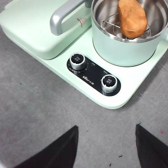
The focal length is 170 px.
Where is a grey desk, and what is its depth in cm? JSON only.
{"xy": [28, 109], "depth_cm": 38.8}
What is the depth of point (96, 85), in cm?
35.6
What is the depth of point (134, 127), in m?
0.381
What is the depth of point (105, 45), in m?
0.344
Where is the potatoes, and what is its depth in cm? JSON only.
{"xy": [132, 17], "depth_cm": 33.5}
